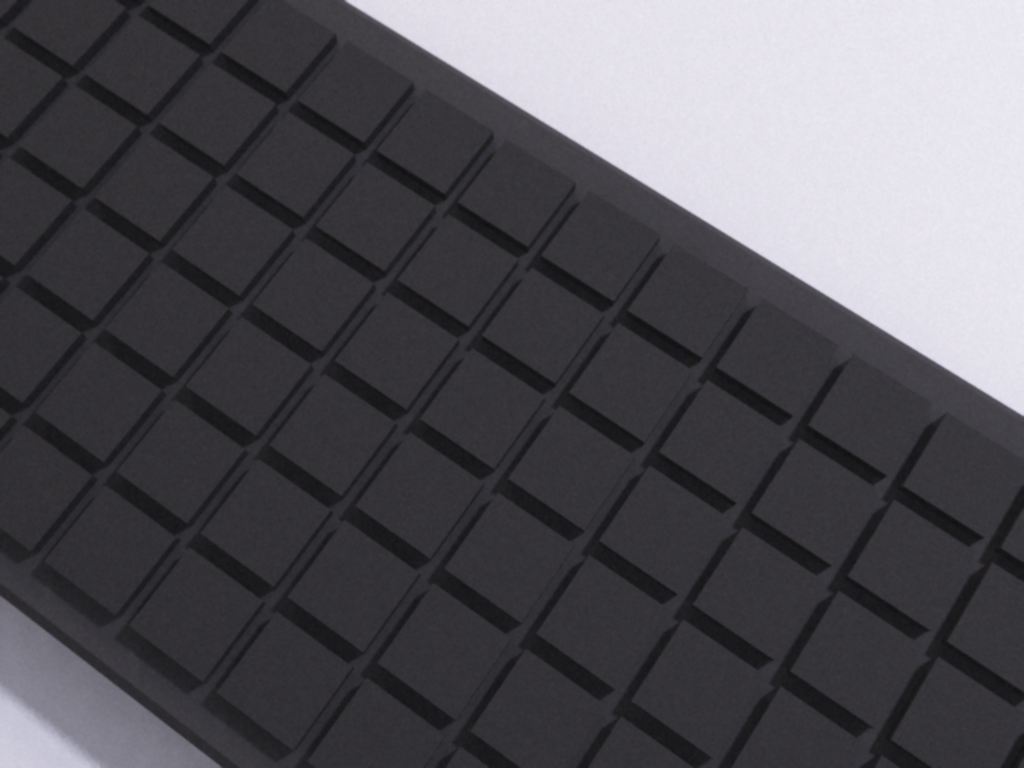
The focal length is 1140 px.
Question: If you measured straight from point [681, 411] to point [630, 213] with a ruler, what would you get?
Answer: 0.040 metres

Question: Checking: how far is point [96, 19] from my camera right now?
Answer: 0.226 metres

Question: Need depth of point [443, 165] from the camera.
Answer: 0.216 metres

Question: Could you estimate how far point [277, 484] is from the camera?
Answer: 0.198 metres

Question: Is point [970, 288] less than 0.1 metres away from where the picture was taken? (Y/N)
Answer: N

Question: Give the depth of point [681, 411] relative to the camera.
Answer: 0.205 metres

